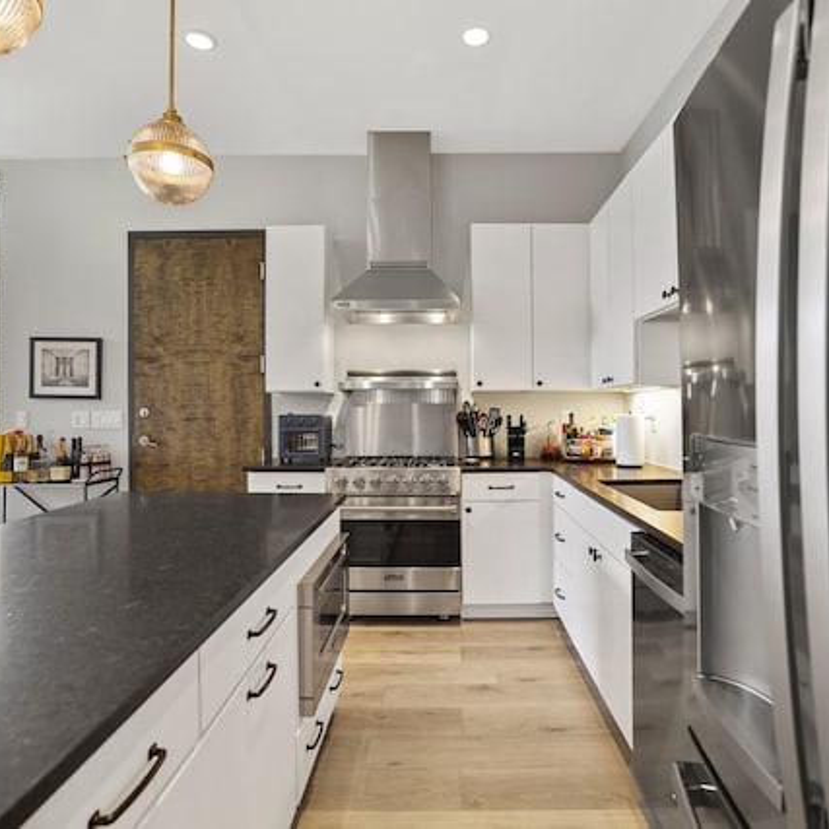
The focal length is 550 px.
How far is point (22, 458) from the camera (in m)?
3.483
